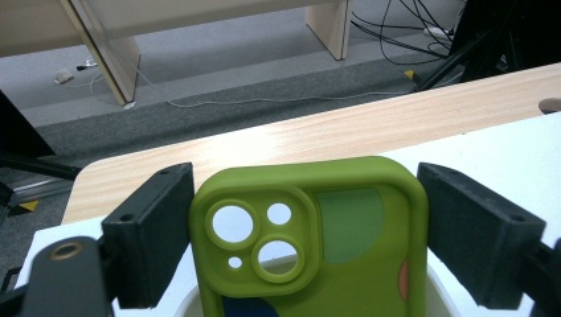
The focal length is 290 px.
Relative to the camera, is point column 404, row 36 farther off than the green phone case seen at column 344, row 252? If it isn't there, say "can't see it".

Yes.

